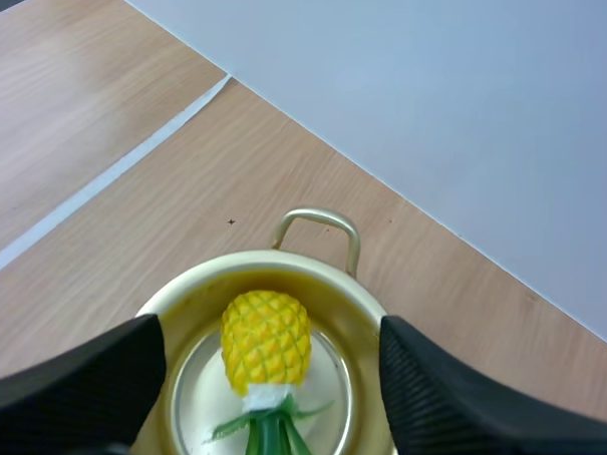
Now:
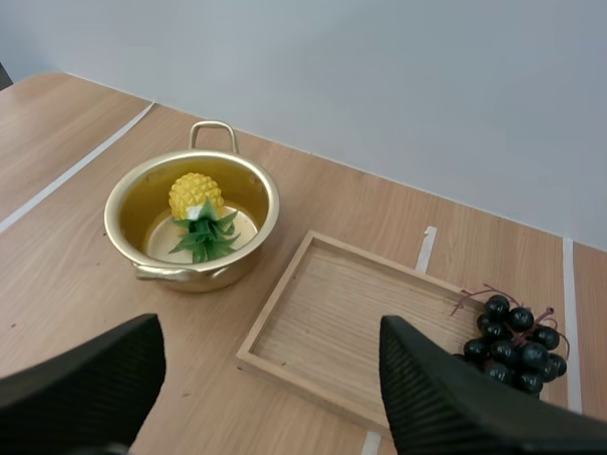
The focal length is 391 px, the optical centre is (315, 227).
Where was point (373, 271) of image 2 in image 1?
out of view
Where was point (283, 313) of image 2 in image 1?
out of view
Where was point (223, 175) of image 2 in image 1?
[317, 299]
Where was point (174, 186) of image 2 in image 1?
[233, 317]
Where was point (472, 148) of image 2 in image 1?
out of view
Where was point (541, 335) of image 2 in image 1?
out of view
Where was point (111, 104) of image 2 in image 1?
[168, 65]
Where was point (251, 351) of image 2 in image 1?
out of view
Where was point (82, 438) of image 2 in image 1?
on the gripper
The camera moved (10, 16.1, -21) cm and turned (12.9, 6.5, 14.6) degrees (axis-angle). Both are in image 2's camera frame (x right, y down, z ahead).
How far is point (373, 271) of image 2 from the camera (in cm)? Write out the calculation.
Same point in image 1: out of view, so can't triangulate
Depth by eye ~ 42.2 cm
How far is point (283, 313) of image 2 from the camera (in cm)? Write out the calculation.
Same point in image 1: out of view, so can't triangulate
Depth by eye ~ 38.2 cm
